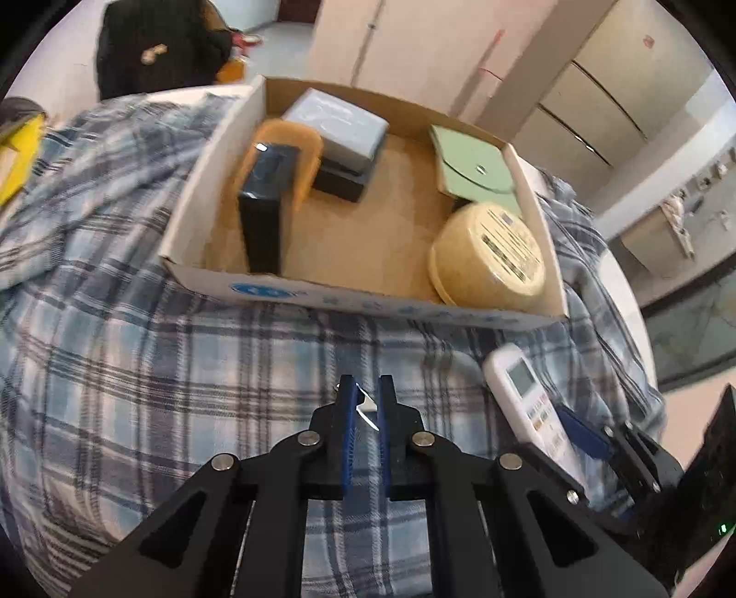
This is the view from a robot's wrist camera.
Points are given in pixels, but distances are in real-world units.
Q: Let me check the distance from the spot at (152, 227) to the spot at (302, 303). A rough figure will do.
A: 4 inches.
Q: Is the separation between the spot at (302, 303) and the camera under 2.2 inches?
A: Nope.
Q: How far does the spot at (360, 250) lie from the point of view of this shot? A rough figure will do.
A: 7 inches.
Q: Depth-wise, the spot at (528, 247) or the spot at (368, 532): which comes first?
A: The spot at (368, 532).
Q: How far from the camera would you say the spot at (190, 424) is? A rough figure will do.
A: 4 inches.
Q: How far into the scene is the spot at (352, 339), counting from the camera? A rough figure will do.
A: 6 inches.
